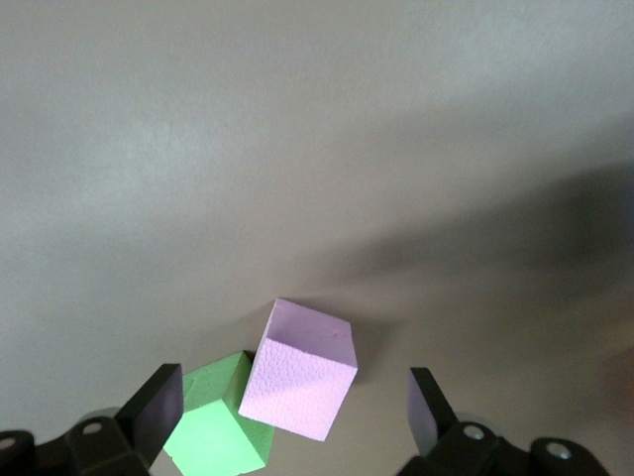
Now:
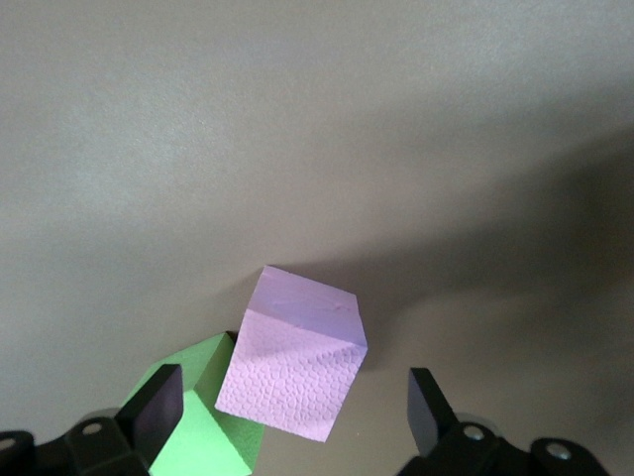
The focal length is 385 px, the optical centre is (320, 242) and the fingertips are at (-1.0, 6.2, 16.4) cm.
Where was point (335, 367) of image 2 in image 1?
[332, 383]
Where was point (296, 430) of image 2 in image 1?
[301, 432]
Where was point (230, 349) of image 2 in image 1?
[248, 366]
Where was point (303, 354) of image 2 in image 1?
[308, 372]
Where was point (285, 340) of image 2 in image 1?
[294, 362]
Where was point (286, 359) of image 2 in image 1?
[295, 376]
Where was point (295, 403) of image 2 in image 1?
[301, 410]
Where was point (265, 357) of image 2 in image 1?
[279, 375]
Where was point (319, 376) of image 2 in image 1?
[320, 389]
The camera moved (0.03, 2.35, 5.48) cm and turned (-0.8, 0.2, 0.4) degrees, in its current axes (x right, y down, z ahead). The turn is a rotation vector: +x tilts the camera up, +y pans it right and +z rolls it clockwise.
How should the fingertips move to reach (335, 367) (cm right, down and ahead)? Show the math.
Same point in image 1: (332, 383)
Lens distortion: small, but there's too little parallax to triangulate reliably
Depth by eye ≈ 18.0 cm
Right of the camera = (x - centre x) * depth / focal length = (335 - 320) * 18.0 / 385 = 0.7 cm
Down from the camera = (y - centre y) * depth / focal length = (367 - 242) * 18.0 / 385 = 5.8 cm
Offset = (right, down, depth) - fingertips = (0.7, 5.8, 18.0) - (-1.0, 6.2, 16.4) = (1.7, -0.4, 1.6) cm
Between the fingers? no
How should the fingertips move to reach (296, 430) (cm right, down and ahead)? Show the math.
Same point in image 1: (301, 432)
Lens distortion: small
Without the rotation = (301, 432) rotated by (0.8, -0.2, -0.4) degrees = (301, 426)
Parallax in x = 301 - 296 = 5 px, too small to triangulate
Depth by eye ≈ 19.2 cm
Right of the camera = (x - centre x) * depth / focal length = (296 - 320) * 19.2 / 385 = -1.2 cm
Down from the camera = (y - centre y) * depth / focal length = (430 - 242) * 19.2 / 385 = 9.4 cm
Offset = (right, down, depth) - fingertips = (-1.2, 9.4, 19.2) - (-1.0, 6.2, 16.4) = (-0.2, 3.2, 2.8) cm
Between the fingers? no
